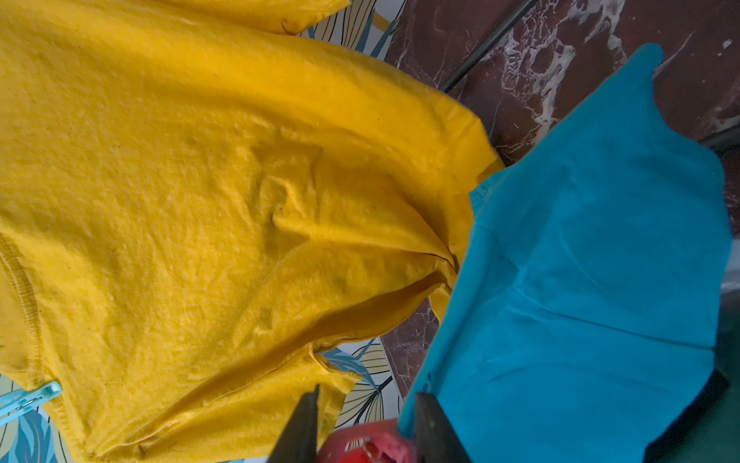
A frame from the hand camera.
Seen from the camera, pixel (699, 56) lies at a depth of 24.3cm.
From the lens, pixel (202, 423) is about 35.3cm away.
The camera is separated from pixel (399, 273) by 46.4cm.
The camera sees pixel (367, 174) at a depth of 41.3cm.
From the lens, pixel (139, 66) is about 25.4cm away.
